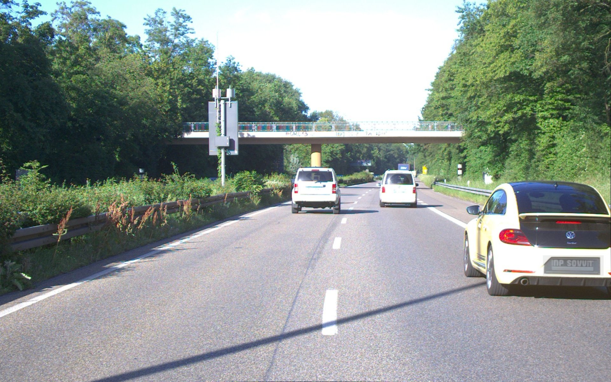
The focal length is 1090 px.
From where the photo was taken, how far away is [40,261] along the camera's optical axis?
15.2 meters

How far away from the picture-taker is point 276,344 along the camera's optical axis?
9.67m

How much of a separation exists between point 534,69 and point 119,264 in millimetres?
39901

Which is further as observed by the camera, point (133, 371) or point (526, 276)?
point (526, 276)

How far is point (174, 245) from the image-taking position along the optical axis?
861 inches

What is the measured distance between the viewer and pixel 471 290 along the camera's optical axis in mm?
14439

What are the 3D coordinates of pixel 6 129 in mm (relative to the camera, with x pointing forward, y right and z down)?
(69081, -18800, -3623)

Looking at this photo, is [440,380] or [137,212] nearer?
[440,380]

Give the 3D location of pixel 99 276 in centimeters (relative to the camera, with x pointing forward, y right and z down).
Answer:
(1547, -290, 126)

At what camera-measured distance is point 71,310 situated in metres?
11.8

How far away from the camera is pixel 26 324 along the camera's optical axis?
10.7m

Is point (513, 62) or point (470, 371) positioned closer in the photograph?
point (470, 371)

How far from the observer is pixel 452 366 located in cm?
881

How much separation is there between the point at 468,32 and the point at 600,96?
12944 millimetres

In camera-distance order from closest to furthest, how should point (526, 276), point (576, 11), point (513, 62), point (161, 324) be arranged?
1. point (161, 324)
2. point (526, 276)
3. point (576, 11)
4. point (513, 62)

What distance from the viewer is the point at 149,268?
16.9 m

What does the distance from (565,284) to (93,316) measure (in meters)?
5.17

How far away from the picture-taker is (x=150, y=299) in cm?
1295

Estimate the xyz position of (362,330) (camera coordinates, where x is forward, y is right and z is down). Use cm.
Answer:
(1065, 58, 139)

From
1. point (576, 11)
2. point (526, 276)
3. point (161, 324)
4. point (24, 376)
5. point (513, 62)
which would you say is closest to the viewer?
point (24, 376)

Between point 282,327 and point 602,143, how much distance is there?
39665mm

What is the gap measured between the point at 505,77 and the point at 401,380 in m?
52.3

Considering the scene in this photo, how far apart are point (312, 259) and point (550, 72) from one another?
1473 inches
